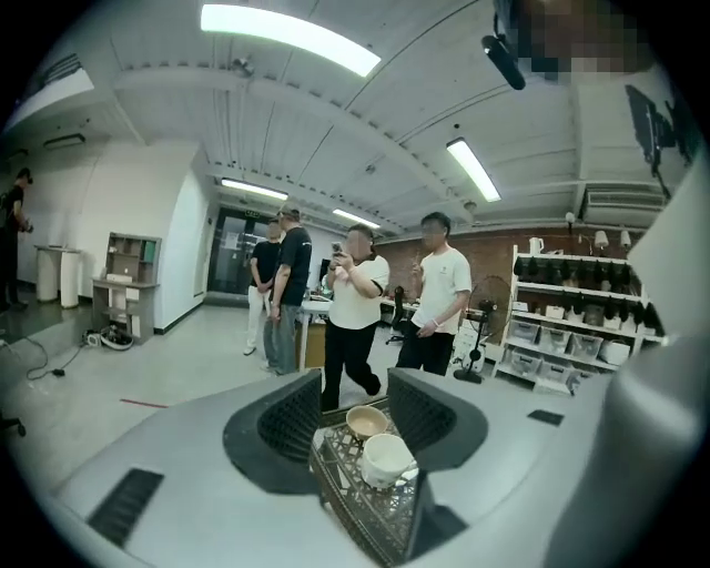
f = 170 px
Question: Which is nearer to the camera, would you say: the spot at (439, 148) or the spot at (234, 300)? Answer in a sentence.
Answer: The nearer to the camera, of the spot at (439, 148) and the spot at (234, 300), is the spot at (439, 148).

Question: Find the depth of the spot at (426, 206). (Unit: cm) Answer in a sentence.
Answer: The distance from the camera to the spot at (426, 206) comes out to 295 cm.

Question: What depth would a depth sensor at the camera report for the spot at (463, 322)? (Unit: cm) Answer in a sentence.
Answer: The estimated depth of the spot at (463, 322) from the camera is 258 cm.

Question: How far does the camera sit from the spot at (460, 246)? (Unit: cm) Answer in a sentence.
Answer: From the viewpoint of this photo, the spot at (460, 246) is 318 cm away.

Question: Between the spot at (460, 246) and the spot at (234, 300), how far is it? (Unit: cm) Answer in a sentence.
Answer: distance from the spot at (234, 300) to the spot at (460, 246) is roughly 571 cm

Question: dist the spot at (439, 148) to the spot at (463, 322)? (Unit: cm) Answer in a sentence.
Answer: From the spot at (439, 148) to the spot at (463, 322) it is 268 cm.

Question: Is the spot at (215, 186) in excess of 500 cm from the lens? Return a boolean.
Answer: False

